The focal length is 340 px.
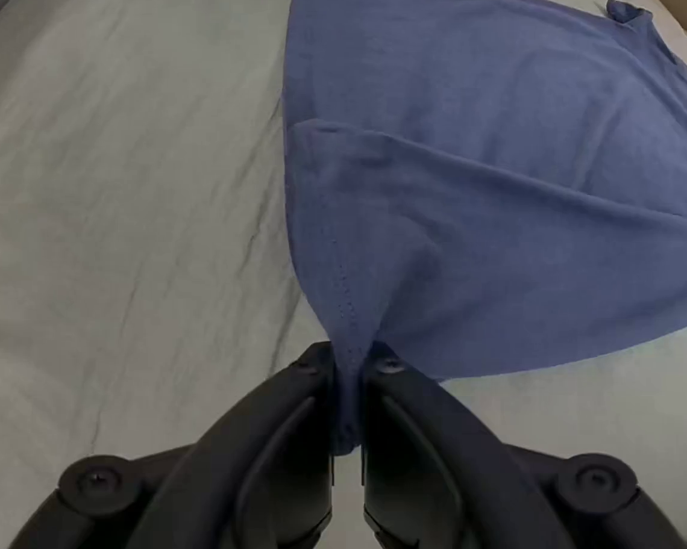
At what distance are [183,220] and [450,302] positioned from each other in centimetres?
14.9

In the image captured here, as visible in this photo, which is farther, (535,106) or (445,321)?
(535,106)

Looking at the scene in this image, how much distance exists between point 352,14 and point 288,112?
0.428 feet

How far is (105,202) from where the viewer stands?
174 mm

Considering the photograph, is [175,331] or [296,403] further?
[175,331]

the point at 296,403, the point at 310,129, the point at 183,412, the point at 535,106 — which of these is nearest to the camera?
the point at 296,403

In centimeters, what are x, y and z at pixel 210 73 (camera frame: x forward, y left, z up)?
(20.3, 9.8, 13.9)

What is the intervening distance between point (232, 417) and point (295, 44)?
0.252m

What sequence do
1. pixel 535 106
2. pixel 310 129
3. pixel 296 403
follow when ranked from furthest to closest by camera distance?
1. pixel 535 106
2. pixel 310 129
3. pixel 296 403

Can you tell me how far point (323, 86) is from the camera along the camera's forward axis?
0.681ft

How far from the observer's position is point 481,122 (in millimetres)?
203

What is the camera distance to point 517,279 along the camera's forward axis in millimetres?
173

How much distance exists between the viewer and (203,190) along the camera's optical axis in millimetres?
182

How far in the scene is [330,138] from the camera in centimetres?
18.3

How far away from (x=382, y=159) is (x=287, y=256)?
2.90 inches

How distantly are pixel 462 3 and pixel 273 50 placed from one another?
0.673 feet

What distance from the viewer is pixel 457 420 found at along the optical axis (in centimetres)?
6.9

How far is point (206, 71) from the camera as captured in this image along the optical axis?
204mm

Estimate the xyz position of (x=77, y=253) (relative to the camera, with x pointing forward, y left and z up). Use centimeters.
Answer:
(16.6, 15.8, 0.4)

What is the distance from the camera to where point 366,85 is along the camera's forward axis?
0.208 metres

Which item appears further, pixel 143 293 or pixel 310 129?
pixel 310 129

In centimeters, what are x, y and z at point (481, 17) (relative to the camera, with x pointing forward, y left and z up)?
(24.7, -13.7, 24.2)

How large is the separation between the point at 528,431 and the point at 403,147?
0.583 feet
